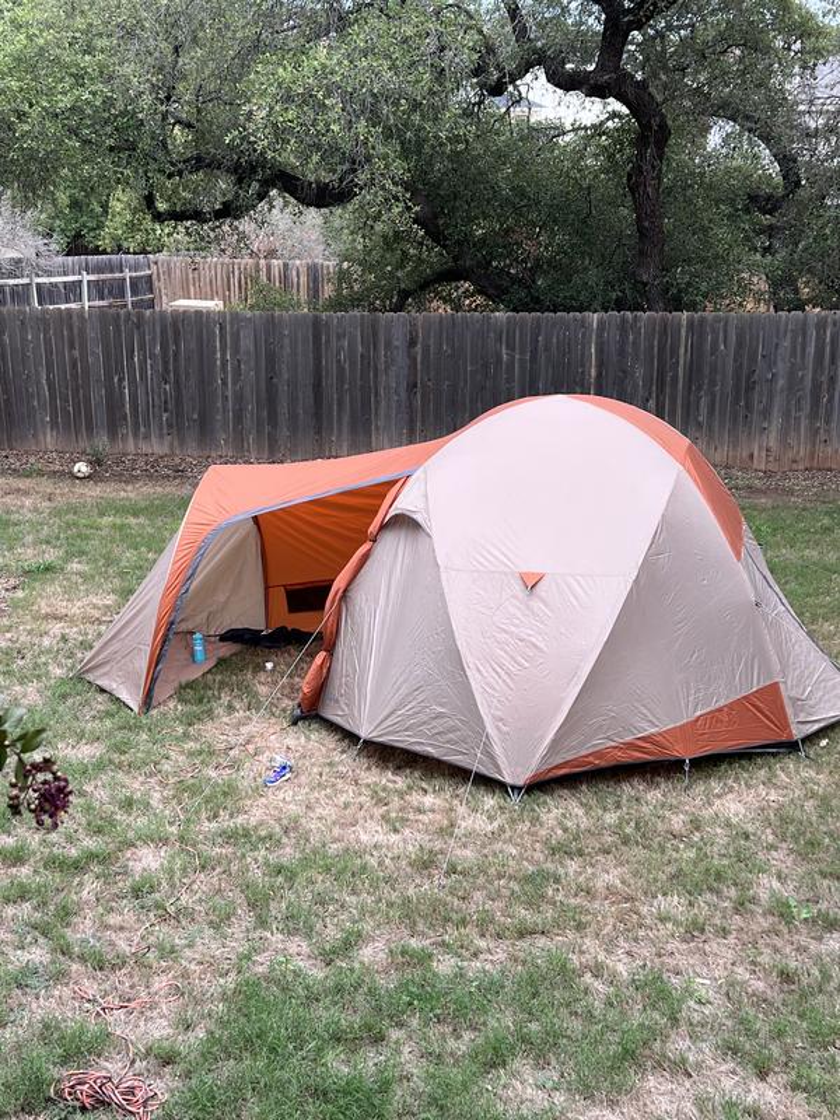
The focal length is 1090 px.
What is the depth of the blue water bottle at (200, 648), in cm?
679.7
